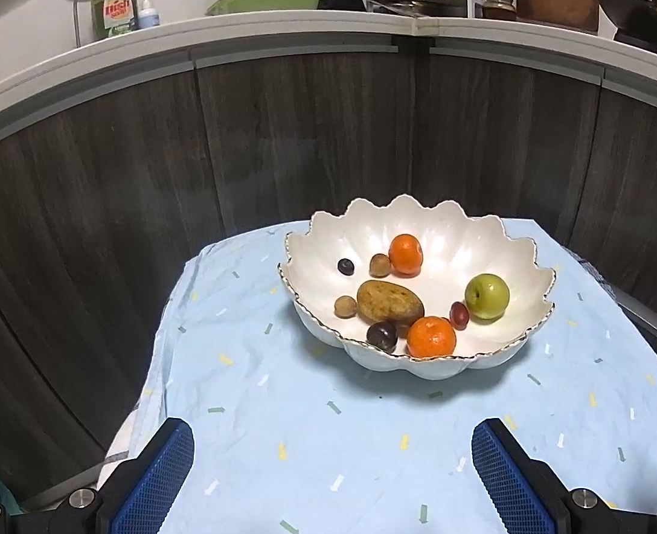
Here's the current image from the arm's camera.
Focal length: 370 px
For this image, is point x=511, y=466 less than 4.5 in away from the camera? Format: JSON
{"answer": true}
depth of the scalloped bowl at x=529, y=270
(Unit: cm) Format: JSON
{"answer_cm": 36.4}
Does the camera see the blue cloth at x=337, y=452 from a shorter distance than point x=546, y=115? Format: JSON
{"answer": true}
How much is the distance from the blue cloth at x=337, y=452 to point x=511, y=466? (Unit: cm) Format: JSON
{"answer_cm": 20.7}
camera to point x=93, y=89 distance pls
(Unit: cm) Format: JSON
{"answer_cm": 37.4}
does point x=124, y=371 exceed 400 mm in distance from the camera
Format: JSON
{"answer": true}
